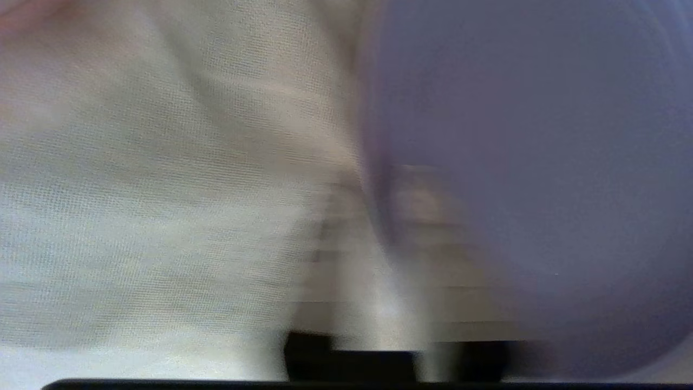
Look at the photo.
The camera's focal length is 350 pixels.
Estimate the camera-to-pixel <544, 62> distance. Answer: 14.7 cm
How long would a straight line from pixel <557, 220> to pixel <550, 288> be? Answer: 3.1 cm
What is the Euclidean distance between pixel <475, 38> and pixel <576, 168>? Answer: 7.2 cm
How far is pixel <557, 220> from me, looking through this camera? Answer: 15.7 cm
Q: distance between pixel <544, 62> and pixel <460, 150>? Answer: 5.1 cm
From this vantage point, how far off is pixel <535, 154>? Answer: 15.4 cm
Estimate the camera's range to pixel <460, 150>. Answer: 15.2 cm
